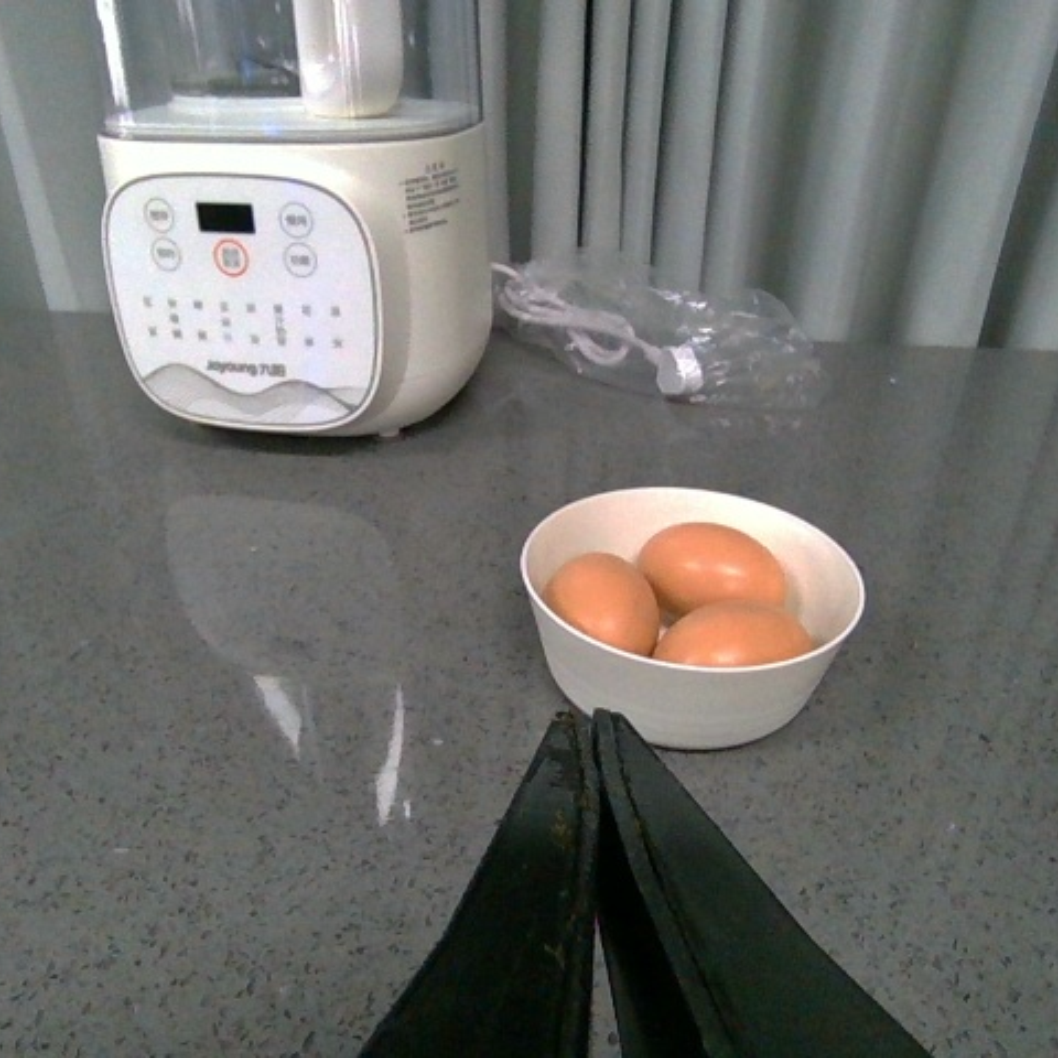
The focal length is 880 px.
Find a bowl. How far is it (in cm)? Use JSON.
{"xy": [682, 706], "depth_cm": 27.4}
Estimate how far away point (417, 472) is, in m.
0.48
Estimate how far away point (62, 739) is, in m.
0.30
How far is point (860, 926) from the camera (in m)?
0.24
